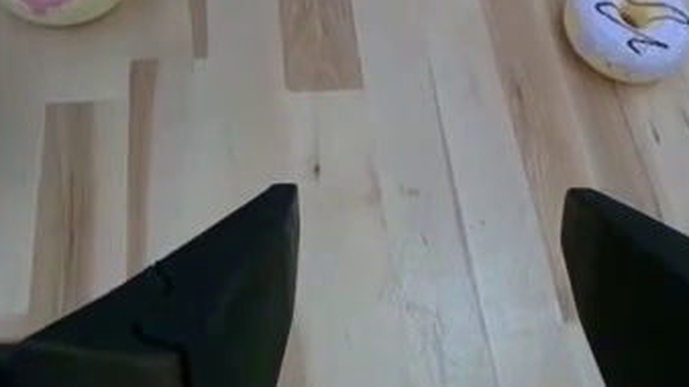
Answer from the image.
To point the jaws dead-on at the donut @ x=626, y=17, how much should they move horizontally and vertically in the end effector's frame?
15.7 centimetres right, 4.4 centimetres down
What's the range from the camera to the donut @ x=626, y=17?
43.4 centimetres
